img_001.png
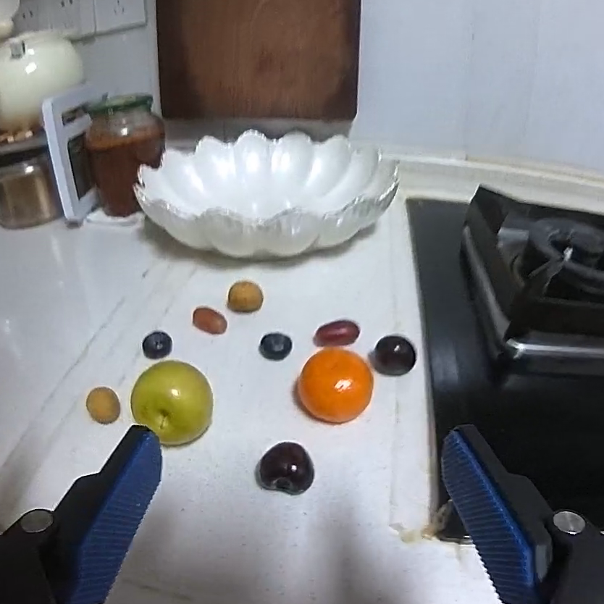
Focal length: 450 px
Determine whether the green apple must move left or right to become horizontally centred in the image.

right

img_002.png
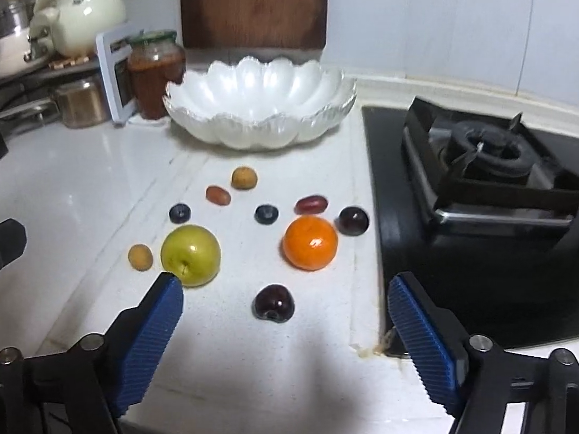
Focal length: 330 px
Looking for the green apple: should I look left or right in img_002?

left

